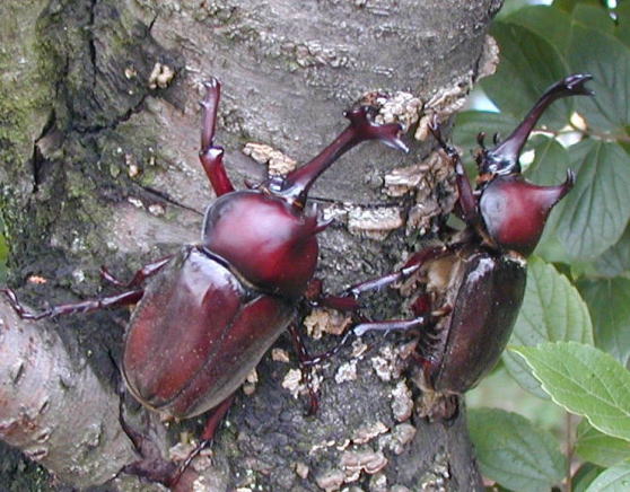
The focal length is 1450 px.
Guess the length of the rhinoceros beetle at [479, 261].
About 69 millimetres
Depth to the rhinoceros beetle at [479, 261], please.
About 291 millimetres
